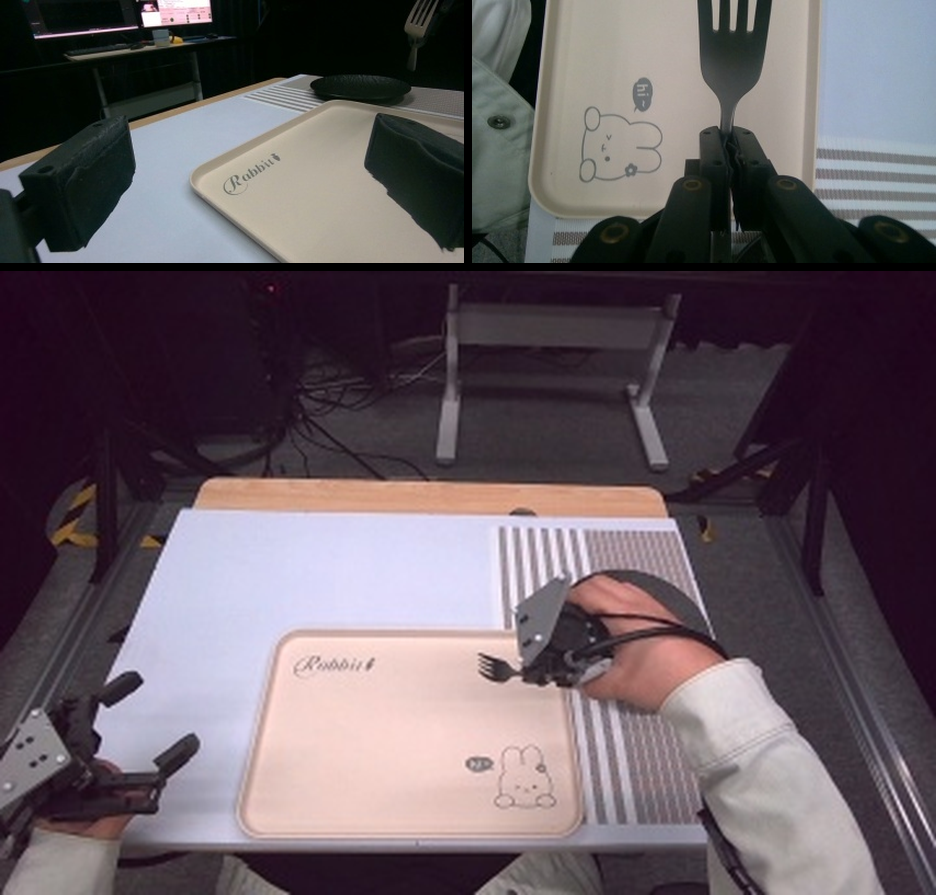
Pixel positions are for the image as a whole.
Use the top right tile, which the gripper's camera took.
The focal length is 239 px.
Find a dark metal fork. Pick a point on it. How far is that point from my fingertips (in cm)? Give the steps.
Where the fingertips would meet: at (722, 145), depth ≈ 11.2 cm
Dark metal fork: at (733, 57), depth ≈ 10.1 cm
Forward = object depth − fingertip depth = 10.1 − 11.2 = -1.1 cm
Right of the fingertips ≈ 0.4 cm
Down from the fingertips ≈ -3.8 cm
Total distance = √(forward² + right² + down²) = √((-1.1)² + 0.4² + (-3.8)²) = 4.0 cm
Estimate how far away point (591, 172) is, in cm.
21.5
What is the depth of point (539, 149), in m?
0.20
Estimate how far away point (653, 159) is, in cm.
22.7
